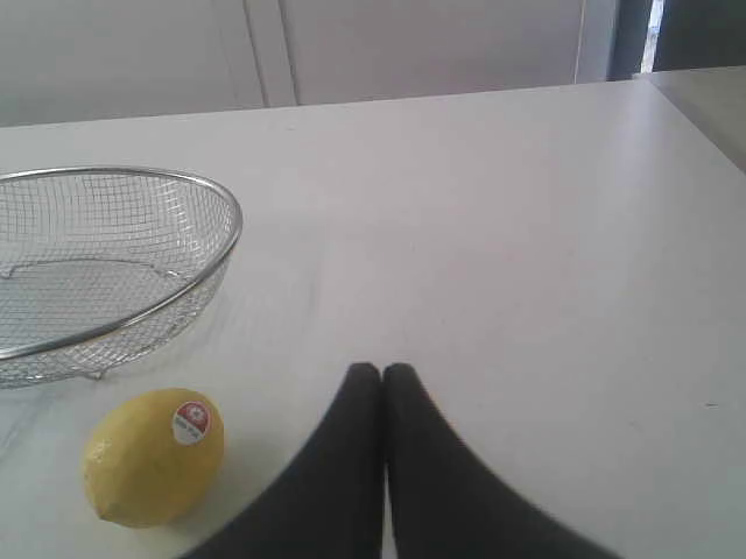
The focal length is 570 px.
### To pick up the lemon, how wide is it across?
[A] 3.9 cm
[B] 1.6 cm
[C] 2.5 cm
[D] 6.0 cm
D

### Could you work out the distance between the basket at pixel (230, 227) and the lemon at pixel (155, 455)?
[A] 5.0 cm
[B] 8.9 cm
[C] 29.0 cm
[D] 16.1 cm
D

